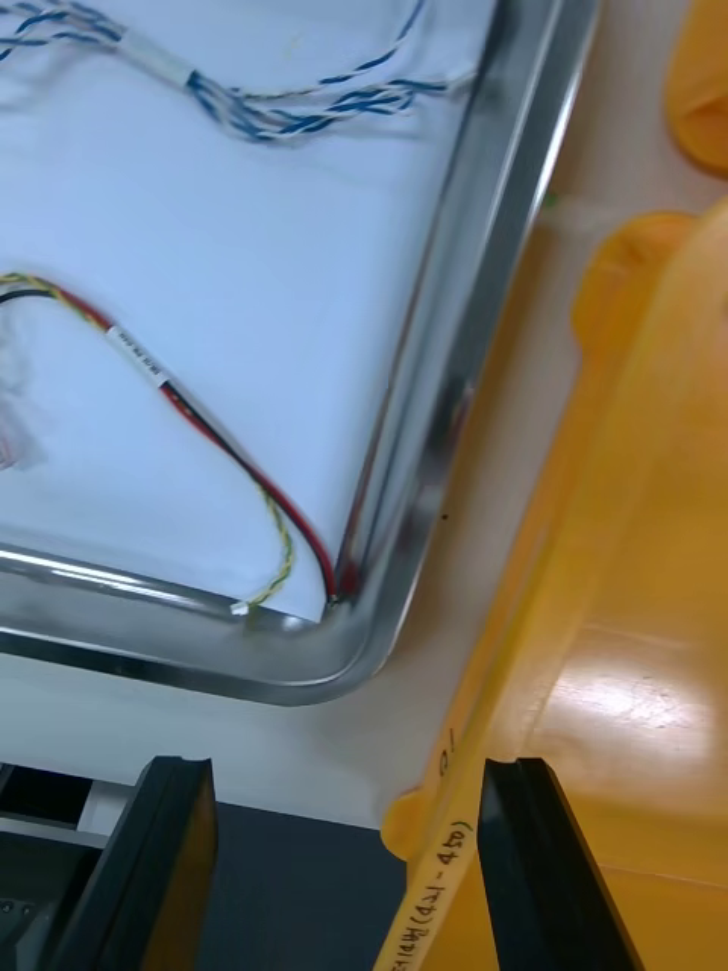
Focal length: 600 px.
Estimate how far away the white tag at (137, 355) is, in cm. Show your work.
Actual size: about 2.4 cm
Edges: (110, 329), (164, 382)
Size in pixels = sqrt((164 - 110)^2 + (382 - 329)^2) = 76 px
Distance from the camera = focal length * actual size / size in pixels = 600 * 2.4 / 76 = 18.9 cm
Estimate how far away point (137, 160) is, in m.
0.175
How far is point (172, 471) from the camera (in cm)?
21.4
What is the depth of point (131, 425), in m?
0.207
